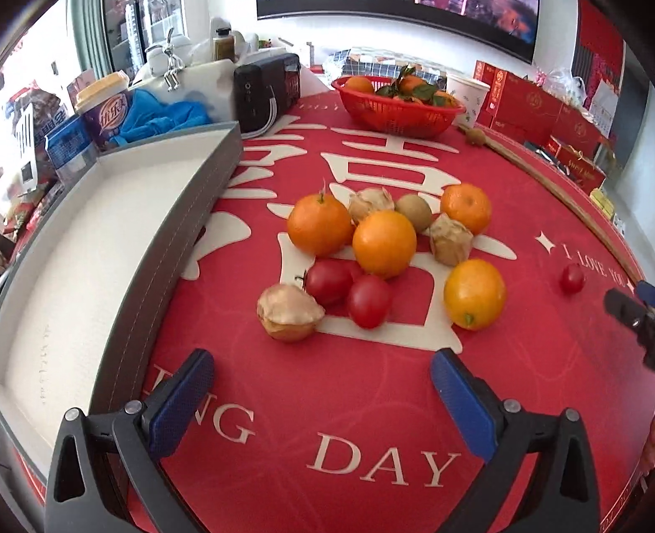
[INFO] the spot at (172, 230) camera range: 12.3 centimetres
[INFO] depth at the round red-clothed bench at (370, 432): 9.1 centimetres
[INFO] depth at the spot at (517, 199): 20.5 centimetres
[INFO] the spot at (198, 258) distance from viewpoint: 14.9 centimetres
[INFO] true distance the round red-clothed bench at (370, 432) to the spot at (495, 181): 26.1 centimetres
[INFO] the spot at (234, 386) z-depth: 10.3 centimetres
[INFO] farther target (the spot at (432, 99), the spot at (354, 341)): the spot at (432, 99)
